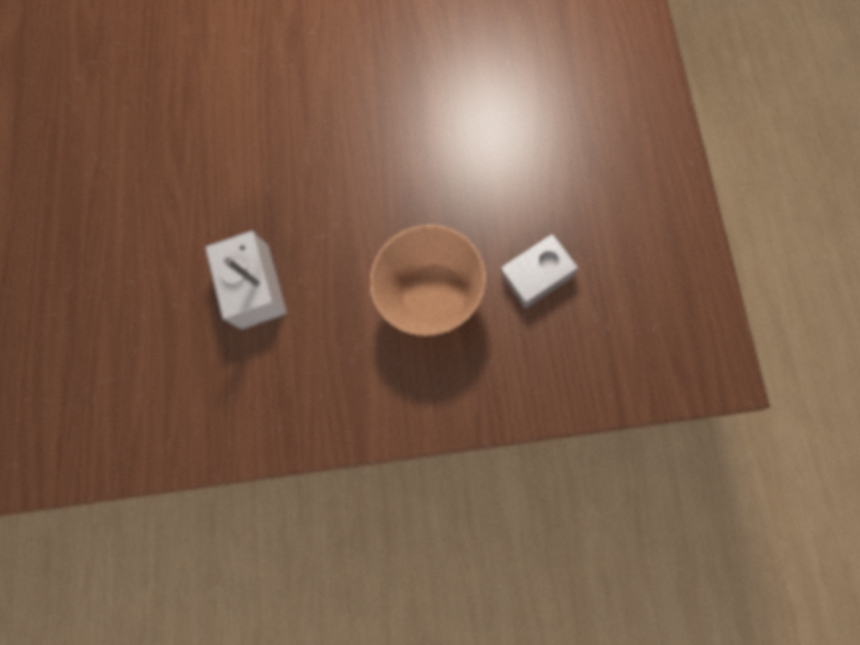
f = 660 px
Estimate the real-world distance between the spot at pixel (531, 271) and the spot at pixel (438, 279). 10.0 centimeters
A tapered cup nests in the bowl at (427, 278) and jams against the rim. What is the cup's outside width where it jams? 10.9 centimeters
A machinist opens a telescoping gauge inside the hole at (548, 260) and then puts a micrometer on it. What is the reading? 2.2 centimeters
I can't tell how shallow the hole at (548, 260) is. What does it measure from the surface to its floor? 1.1 centimeters
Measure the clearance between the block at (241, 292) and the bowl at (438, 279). 10.4 centimeters
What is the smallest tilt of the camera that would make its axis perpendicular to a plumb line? 74 deg
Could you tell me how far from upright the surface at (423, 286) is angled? 90 deg
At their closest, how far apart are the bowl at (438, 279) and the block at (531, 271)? 3.1 centimeters
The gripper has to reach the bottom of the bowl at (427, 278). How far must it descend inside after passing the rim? 5.4 centimeters
